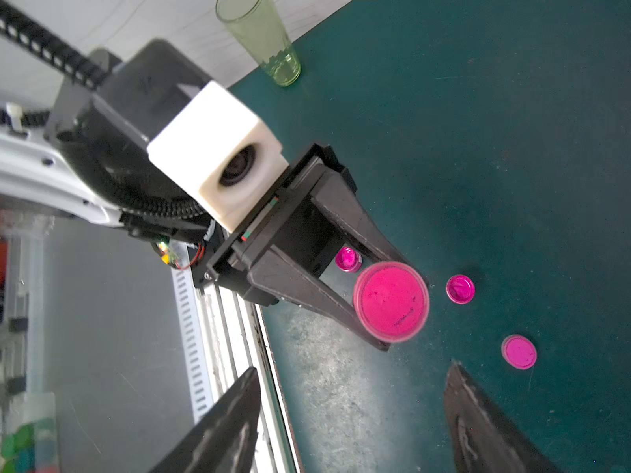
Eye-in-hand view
- Find the offset of the lid at pixel <391, 300> from the fingertip point, expressed in the gripper frame.
- right by 18 mm, up by 11 mm and forward by 29 mm
